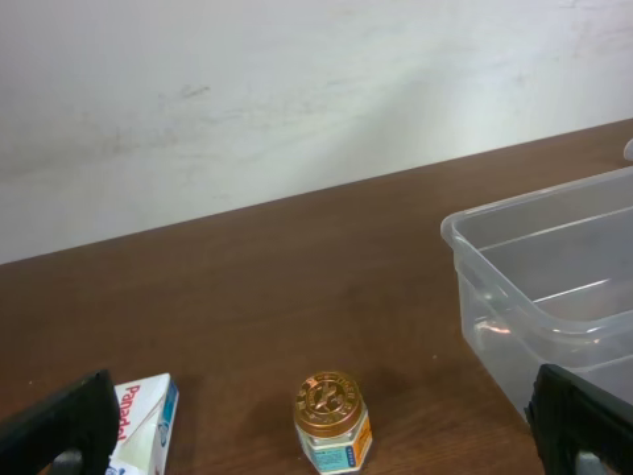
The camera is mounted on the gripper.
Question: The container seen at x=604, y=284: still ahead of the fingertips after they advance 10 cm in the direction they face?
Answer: yep

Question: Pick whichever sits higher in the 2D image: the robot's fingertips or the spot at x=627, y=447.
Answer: the robot's fingertips

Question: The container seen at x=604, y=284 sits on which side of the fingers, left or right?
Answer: right

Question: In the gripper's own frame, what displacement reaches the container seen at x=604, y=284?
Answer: 22.9 cm to the right, 11.7 cm down and 23.0 cm forward

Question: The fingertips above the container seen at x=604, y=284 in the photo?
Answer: nope

